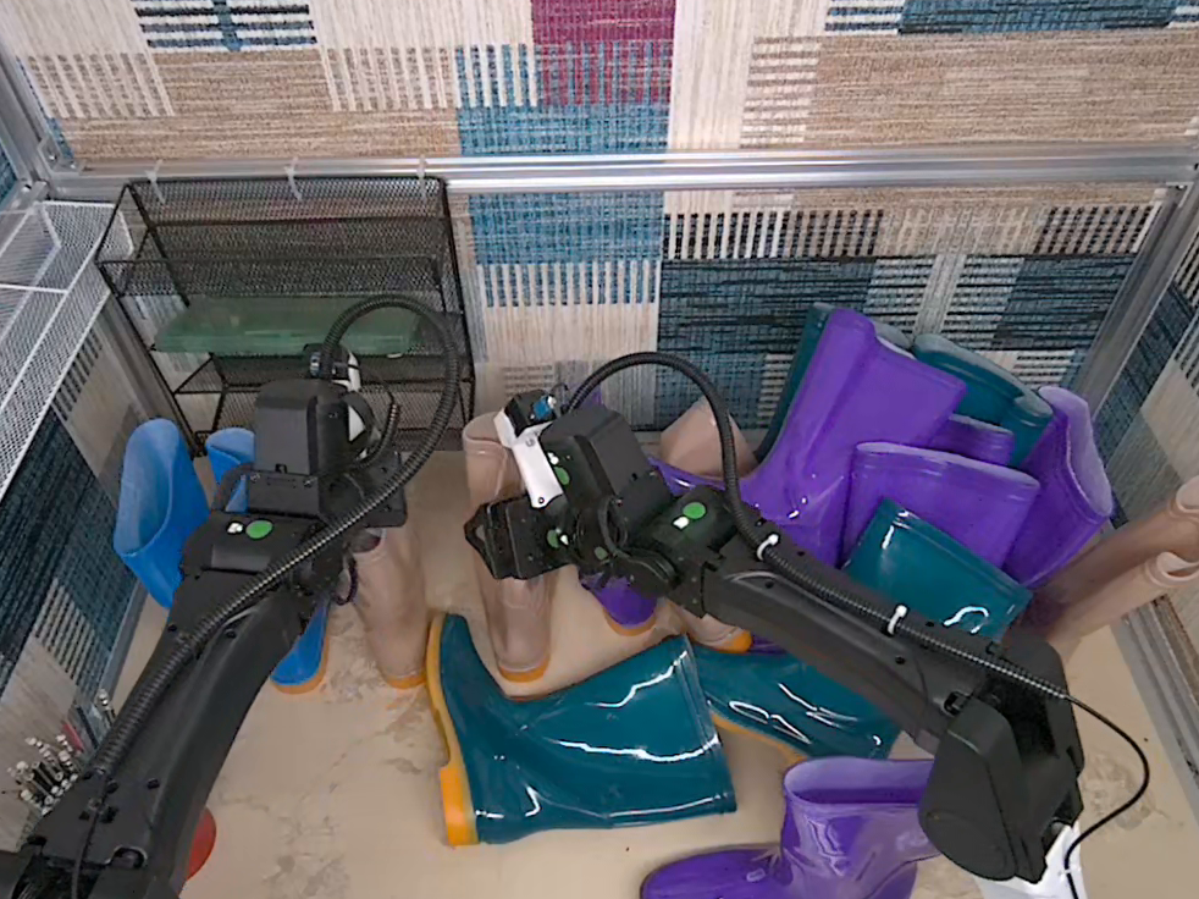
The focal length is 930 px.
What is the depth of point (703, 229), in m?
1.046
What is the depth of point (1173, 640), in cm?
106.8
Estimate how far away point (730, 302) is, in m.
1.121
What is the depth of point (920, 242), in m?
1.063
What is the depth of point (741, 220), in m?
1.037
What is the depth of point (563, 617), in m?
1.058
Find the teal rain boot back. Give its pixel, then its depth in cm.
(988, 391), 92.5 cm
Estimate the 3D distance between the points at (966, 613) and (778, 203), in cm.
48.5
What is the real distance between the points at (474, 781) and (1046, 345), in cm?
88.6
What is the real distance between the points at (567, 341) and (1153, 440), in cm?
71.1
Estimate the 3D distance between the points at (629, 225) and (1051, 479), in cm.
51.7
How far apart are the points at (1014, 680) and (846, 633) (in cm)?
9.6
